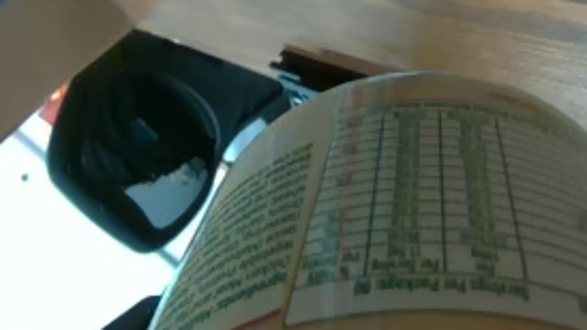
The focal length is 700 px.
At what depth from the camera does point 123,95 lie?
1.566 metres

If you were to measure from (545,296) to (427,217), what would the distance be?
0.046 ft

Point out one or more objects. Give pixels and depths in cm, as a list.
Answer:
- jar (427, 253): 6.6 cm

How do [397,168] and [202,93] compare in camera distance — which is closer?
[397,168]

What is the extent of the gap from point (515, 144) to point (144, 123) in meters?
1.571

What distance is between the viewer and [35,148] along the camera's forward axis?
2.631 meters

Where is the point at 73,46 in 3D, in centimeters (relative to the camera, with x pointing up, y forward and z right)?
(14.7, 89.8, -26.1)

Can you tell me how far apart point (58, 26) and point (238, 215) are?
0.850m

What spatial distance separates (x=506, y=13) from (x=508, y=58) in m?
0.037

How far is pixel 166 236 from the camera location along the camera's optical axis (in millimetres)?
1696

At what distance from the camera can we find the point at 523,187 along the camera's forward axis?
0.074 m

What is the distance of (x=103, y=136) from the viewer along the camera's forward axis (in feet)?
5.124

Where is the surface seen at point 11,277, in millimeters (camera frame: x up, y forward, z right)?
(-379, 2727, -960)

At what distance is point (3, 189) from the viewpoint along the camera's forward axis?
2.628 metres

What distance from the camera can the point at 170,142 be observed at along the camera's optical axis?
165.4 cm

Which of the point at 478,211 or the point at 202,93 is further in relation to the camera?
the point at 202,93

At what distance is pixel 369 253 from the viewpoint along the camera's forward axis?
6.8 centimetres

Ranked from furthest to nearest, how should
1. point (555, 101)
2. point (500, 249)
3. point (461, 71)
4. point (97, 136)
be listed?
1. point (97, 136)
2. point (461, 71)
3. point (555, 101)
4. point (500, 249)
